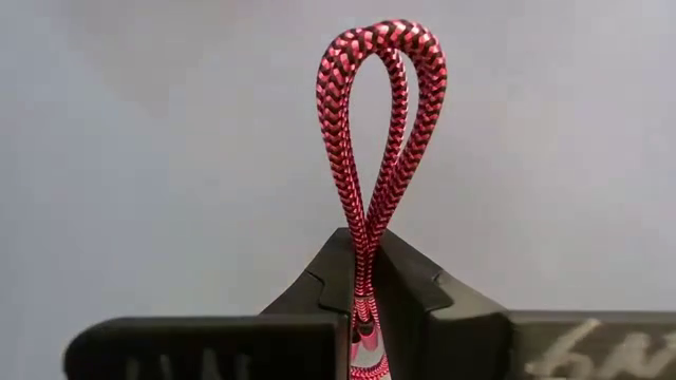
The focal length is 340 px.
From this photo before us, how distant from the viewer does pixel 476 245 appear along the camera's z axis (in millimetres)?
162

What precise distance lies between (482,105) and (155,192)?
0.570 ft

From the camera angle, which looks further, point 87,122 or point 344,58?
point 87,122

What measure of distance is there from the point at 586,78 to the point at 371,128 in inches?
4.07

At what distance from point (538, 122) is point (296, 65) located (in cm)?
12.2

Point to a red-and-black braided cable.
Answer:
(382, 137)

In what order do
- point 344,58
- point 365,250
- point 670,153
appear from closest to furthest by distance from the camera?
1. point 344,58
2. point 365,250
3. point 670,153

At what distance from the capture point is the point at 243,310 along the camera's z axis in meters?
0.174

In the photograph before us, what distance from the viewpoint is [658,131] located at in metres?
0.155

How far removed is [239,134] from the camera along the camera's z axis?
180 mm

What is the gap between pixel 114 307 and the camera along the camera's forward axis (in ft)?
0.602

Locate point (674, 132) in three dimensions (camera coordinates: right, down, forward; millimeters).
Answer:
(153, -25, 154)

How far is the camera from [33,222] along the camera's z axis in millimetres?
192

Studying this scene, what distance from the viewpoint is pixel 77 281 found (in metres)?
0.187

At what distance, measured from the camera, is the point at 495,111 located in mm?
164

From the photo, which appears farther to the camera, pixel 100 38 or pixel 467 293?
pixel 100 38

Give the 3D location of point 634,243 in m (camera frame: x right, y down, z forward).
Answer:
(0.135, 0.025, 0.154)

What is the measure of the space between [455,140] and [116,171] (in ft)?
0.591
